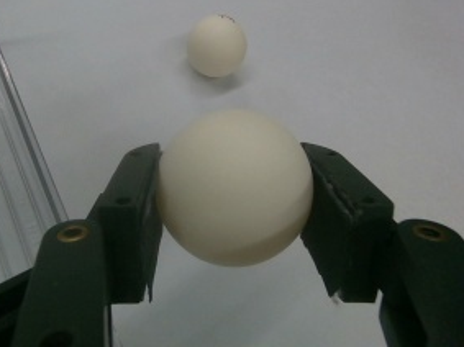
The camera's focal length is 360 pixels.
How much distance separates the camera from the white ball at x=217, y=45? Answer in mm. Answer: 217
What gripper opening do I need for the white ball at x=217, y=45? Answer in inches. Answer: 1.5
